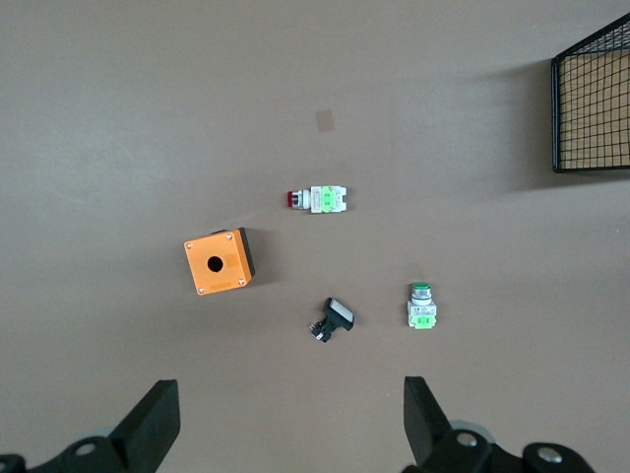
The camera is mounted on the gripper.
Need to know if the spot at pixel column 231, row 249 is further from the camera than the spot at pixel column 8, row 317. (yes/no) No
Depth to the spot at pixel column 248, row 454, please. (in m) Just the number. 0.630
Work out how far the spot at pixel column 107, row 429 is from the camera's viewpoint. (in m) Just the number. 0.631
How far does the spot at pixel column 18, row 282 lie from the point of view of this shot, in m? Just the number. 0.599
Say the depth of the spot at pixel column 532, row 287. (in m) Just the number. 0.568
